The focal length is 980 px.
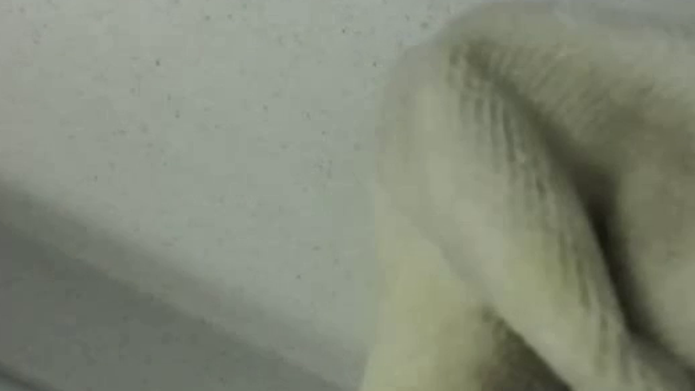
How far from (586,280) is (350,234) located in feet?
1.65

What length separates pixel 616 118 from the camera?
138 millimetres

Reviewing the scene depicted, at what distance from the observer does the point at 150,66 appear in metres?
0.59

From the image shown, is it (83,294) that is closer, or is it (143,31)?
(143,31)

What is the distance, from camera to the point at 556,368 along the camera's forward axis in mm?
136

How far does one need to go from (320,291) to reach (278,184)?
9.3cm

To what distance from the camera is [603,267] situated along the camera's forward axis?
139mm

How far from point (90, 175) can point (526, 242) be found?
554mm

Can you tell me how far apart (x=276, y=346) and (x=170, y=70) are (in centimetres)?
23.4

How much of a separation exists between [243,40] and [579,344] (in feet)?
1.47

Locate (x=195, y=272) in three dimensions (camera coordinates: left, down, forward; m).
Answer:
(0.105, 0.055, 0.691)

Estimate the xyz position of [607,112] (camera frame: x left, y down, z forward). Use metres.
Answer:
(-0.037, -0.012, 0.138)

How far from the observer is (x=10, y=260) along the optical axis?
2.276 feet

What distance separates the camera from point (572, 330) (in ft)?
0.44

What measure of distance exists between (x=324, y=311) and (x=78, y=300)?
0.559ft

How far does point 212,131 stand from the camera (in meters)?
0.61

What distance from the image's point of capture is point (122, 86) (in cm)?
60.2

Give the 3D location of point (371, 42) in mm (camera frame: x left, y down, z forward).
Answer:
(-14, -83, 539)

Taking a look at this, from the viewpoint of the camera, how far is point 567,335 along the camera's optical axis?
0.13 m
